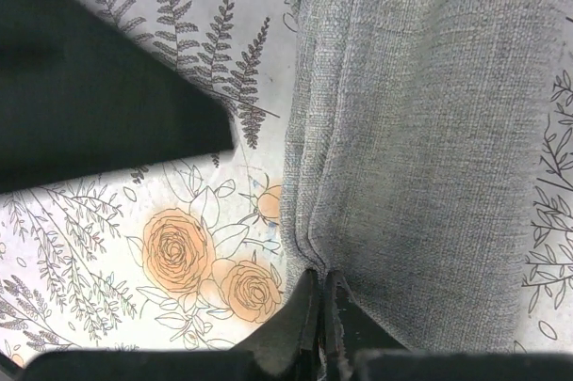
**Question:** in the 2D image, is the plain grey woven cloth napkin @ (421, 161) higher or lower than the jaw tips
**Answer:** higher

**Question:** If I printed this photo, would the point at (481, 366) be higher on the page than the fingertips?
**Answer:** no

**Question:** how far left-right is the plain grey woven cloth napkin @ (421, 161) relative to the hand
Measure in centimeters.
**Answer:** 3.1 to the right

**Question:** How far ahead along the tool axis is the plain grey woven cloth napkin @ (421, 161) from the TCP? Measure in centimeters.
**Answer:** 1.8

